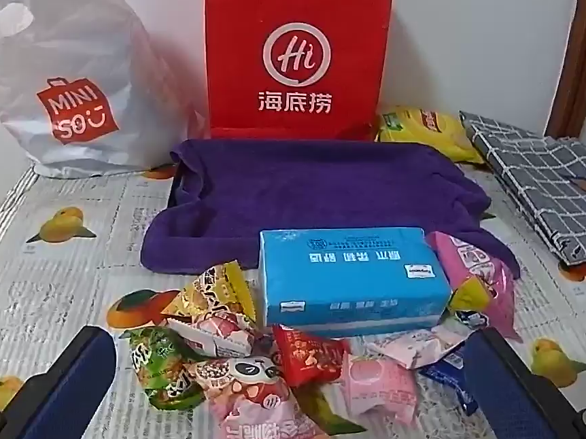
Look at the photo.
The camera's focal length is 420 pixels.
If both sat the same distance from one lamp, which of the white Miniso plastic bag near (80,87) or the pink packet near (371,381) would cast the larger shadow?
The white Miniso plastic bag.
Would a sticker reading 'bigger of the pair' be misplaced if it went on the blue tissue pack rather than the pink packet near (371,381)?
No.
A vertical line starts at the photo's centre and slides sideways. To cross the white Miniso plastic bag near (80,87) before reaching a side edge, which way should it slide, left or right?
Left.
Which border of the image, right or left, is farther from the white Miniso plastic bag near (80,87)?
Right.
